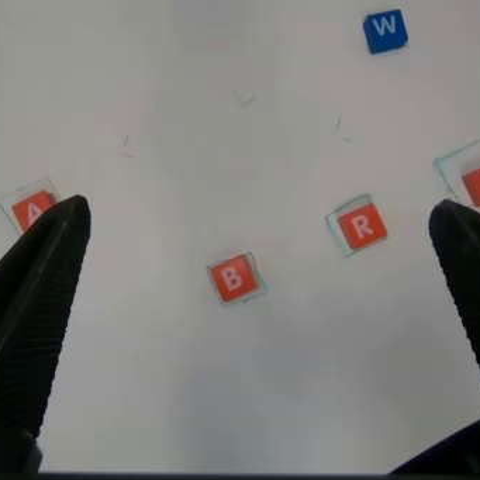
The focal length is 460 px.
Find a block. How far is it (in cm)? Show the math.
Position in the image: (384, 24)
Edge pixels: (367, 36), (405, 26)
Size in pixels = sqrt((405 - 367)^2 + (36 - 26)^2) = 39 px
Actual size ≈ 3.4 cm
Distance from the camera = focal length * actual size / size in pixels = 460 * 3.4 / 39 = 40.1 cm
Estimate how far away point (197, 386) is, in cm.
37.1
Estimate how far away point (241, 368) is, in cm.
37.3
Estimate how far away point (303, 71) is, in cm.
40.1
